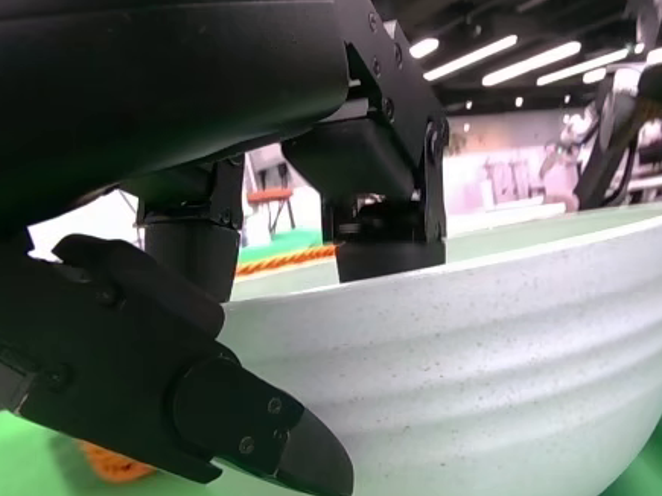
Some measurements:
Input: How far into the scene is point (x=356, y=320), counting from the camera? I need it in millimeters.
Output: ~104 millimeters
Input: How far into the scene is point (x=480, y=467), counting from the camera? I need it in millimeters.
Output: ~111 millimeters
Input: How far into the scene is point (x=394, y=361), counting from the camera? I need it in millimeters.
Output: ~105 millimeters
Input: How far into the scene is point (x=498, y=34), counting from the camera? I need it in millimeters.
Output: ~5751 millimeters
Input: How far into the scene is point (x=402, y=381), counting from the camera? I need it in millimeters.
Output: ~106 millimeters
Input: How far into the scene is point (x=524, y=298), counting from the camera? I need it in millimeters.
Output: ~104 millimeters
